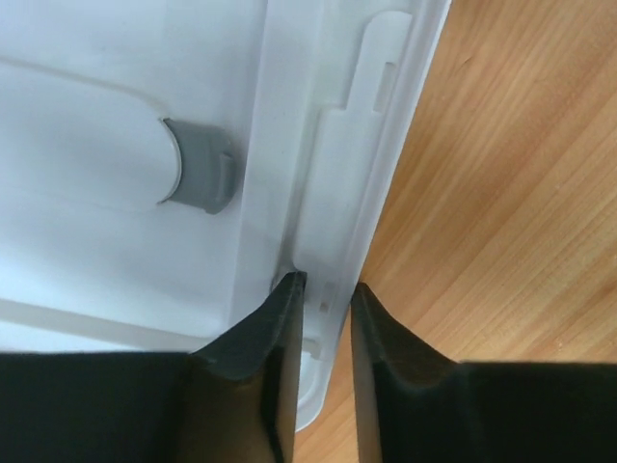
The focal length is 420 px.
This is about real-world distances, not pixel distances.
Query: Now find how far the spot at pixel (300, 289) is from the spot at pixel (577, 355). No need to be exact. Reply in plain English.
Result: My estimate is 12 cm.
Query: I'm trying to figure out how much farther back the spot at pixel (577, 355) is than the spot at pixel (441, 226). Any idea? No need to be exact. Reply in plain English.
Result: By about 2 cm.
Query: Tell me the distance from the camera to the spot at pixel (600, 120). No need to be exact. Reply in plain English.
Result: Somewhere near 11 cm.
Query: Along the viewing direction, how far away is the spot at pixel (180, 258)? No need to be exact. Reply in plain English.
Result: Estimated at 15 cm.
